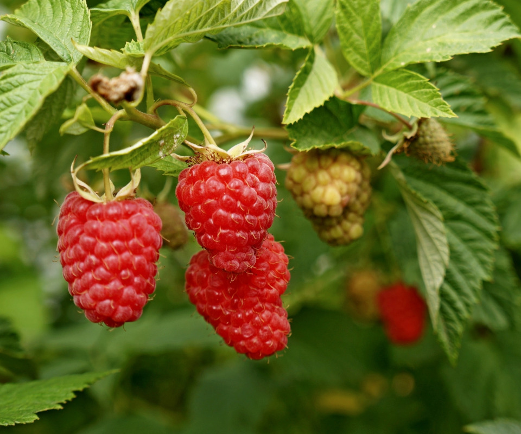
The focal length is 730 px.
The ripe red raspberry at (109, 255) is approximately 18 mm in width.
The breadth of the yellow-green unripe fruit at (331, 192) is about 17 mm.
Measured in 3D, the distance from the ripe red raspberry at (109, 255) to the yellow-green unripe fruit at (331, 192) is 50 mm.
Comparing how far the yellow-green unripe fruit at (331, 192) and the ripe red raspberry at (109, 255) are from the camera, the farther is the yellow-green unripe fruit.
